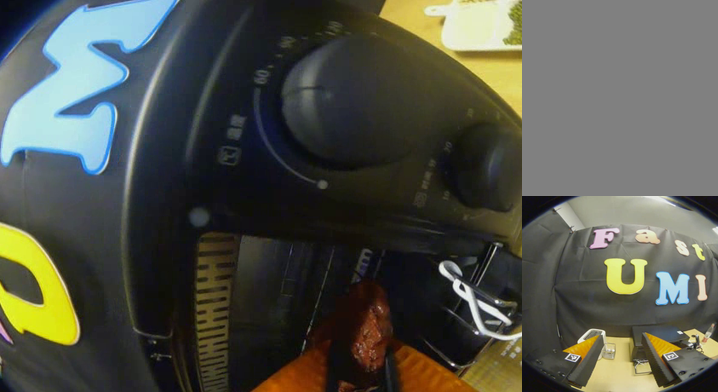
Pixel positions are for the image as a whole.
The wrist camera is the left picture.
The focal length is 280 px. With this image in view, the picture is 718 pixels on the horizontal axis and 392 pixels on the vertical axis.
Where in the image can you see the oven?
(281,172)

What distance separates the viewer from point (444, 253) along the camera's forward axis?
9.3 cm

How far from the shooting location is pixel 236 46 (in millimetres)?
57

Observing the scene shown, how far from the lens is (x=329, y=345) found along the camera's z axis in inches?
4.16

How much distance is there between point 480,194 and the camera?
0.231 ft

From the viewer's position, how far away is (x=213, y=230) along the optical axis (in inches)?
2.77

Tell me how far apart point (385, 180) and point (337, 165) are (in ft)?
0.059

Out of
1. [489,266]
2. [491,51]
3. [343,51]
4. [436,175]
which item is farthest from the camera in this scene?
[491,51]

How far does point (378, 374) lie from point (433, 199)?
3.50 inches

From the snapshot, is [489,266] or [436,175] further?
[489,266]

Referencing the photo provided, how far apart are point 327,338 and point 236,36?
5.43 inches

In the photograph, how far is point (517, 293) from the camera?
0.075m

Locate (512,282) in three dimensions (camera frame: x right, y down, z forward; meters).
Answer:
(0.115, 0.044, 0.080)

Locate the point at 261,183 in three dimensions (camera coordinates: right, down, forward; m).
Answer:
(0.000, -0.003, 0.067)

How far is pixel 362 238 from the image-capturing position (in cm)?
8.0

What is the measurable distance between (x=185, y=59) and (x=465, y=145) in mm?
90

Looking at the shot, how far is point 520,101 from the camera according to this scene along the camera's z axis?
0.356 ft
